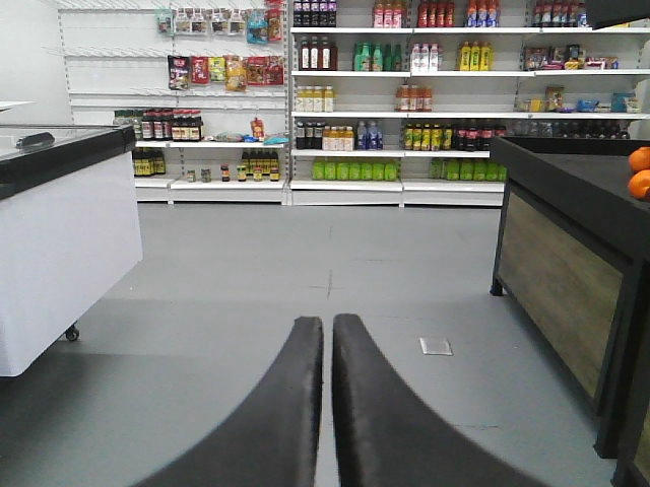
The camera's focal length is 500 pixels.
Prompt: I need to know if the point at 124,238 is closer than 0.86 m to the camera. True or false?
Response: false

Prompt: What is the depth value of the point at 416,267 (metres)?
Response: 2.75 m

Prompt: how far away is the point at 443,264 from the camera in this shot
Use metres.
Response: 2.78 m

Prompt: nearer the camera? the point at 263,342 or the point at 101,40
Response: the point at 263,342

